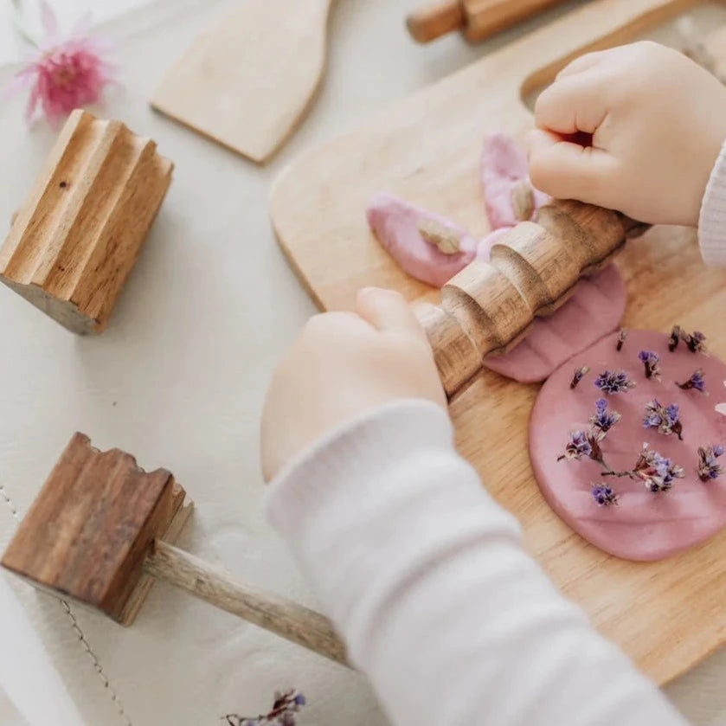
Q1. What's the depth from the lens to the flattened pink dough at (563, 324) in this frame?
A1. 46.5cm

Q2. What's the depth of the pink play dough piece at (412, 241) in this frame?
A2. 47.7cm

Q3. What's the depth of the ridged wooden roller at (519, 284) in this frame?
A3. 44.2cm

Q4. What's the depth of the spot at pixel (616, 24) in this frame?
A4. 51.6cm

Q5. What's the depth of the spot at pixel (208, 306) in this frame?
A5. 49.3cm

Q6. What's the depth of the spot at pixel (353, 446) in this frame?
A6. 39.1cm

